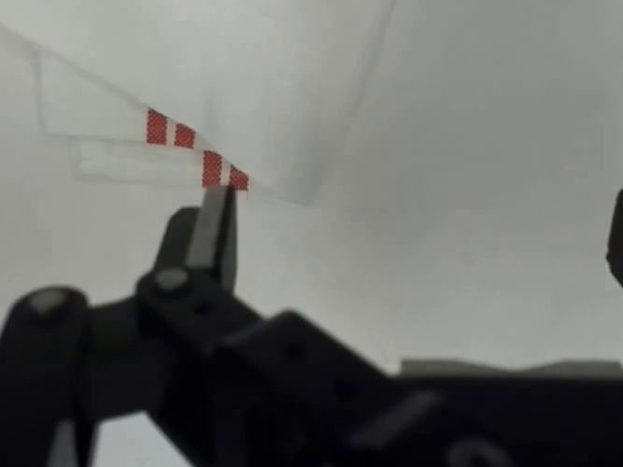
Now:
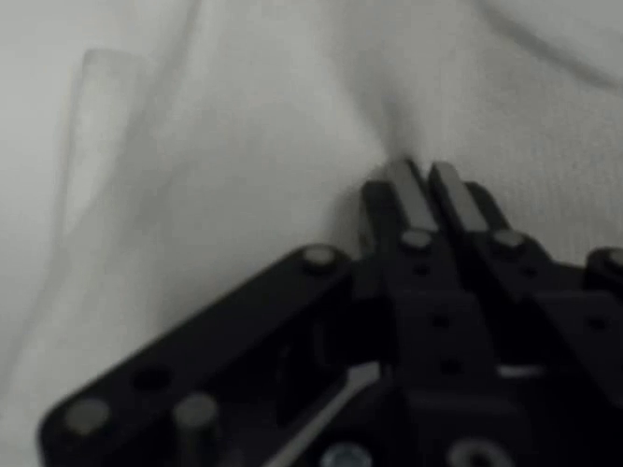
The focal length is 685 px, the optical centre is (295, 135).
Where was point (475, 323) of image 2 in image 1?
on the gripper
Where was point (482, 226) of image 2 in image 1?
on the gripper
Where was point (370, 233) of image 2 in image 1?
on the gripper
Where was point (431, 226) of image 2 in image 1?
on the gripper
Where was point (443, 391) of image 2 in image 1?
on the gripper
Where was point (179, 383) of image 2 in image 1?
on the gripper
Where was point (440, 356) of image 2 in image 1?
on the gripper
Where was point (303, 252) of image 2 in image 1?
on the gripper
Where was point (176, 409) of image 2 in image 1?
on the gripper
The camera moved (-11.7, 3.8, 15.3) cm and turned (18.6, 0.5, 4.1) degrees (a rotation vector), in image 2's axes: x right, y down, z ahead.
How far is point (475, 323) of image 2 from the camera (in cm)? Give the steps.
Same point in image 1: it moves with the camera, so can't triangulate
Estimated depth ≈ 9.9 cm
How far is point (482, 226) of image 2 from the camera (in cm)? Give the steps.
Same point in image 1: it moves with the camera, so can't triangulate
Estimated depth ≈ 13.9 cm
